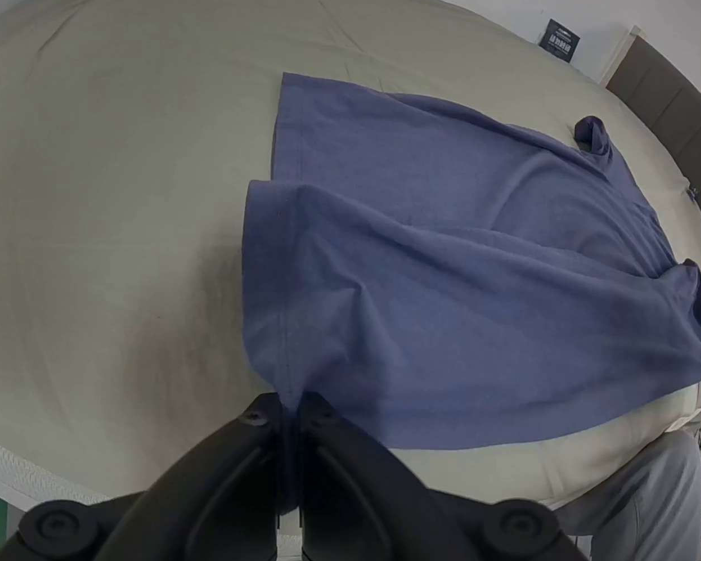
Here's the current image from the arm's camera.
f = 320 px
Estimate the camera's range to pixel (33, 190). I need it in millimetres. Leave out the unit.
148

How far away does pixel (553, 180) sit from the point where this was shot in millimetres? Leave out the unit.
261

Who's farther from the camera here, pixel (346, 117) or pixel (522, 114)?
pixel (522, 114)

